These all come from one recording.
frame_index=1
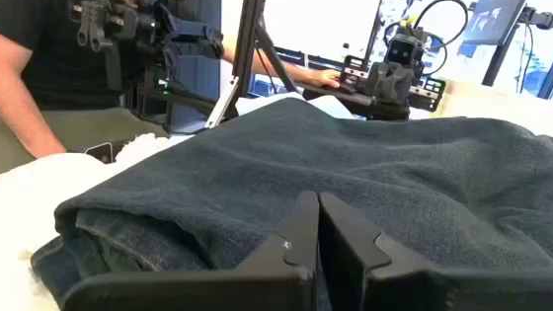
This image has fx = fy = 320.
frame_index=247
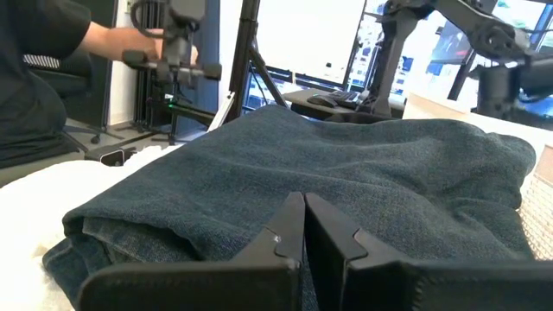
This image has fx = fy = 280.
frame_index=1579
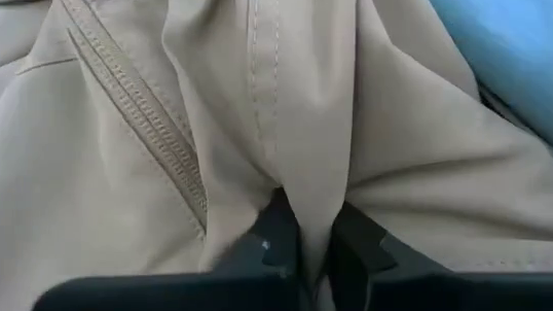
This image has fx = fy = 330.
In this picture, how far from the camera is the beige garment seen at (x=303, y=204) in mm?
The distance from the camera to the beige garment seen at (x=303, y=204) is 86 mm.

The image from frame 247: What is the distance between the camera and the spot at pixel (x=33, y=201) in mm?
The camera depth at the spot at pixel (x=33, y=201) is 261 mm.

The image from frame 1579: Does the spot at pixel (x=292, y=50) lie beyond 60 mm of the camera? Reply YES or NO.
YES

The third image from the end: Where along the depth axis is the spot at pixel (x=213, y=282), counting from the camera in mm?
The depth of the spot at pixel (x=213, y=282) is 36 mm.

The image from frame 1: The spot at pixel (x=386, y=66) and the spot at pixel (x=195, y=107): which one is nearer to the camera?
In the comparison between the spot at pixel (x=386, y=66) and the spot at pixel (x=195, y=107), the closer to the camera is the spot at pixel (x=386, y=66).

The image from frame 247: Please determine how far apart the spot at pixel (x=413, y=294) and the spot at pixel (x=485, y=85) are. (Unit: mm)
The vector from the spot at pixel (x=413, y=294) to the spot at pixel (x=485, y=85) has a length of 564 mm.

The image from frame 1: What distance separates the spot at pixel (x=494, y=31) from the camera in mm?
The camera is separated from the spot at pixel (x=494, y=31) by 1022 mm.

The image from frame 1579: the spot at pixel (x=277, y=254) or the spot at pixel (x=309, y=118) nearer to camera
Comparing the spot at pixel (x=277, y=254) and the spot at pixel (x=309, y=118), the smaller distance from the camera belongs to the spot at pixel (x=277, y=254).

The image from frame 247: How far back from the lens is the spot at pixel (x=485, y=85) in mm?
The spot at pixel (x=485, y=85) has a depth from the camera of 474 mm.

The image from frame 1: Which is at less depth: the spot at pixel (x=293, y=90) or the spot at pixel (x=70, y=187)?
Of the spot at pixel (x=293, y=90) and the spot at pixel (x=70, y=187), the lower depth value goes to the spot at pixel (x=70, y=187).

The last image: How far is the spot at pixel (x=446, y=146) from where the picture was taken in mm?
Measured from the camera, the spot at pixel (x=446, y=146) is 90 mm away.

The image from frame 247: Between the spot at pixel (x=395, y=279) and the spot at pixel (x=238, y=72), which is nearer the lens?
Checking the spot at pixel (x=238, y=72) against the spot at pixel (x=395, y=279), the one with less depth is the spot at pixel (x=395, y=279).

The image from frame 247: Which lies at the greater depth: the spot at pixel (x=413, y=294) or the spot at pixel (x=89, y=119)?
Comparing the spot at pixel (x=413, y=294) with the spot at pixel (x=89, y=119), the object at greater depth is the spot at pixel (x=89, y=119).

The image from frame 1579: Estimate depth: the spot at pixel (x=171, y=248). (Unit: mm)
Seen from the camera, the spot at pixel (x=171, y=248) lies at a depth of 101 mm.

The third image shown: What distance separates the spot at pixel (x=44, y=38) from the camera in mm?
Measured from the camera, the spot at pixel (x=44, y=38) is 126 mm away.

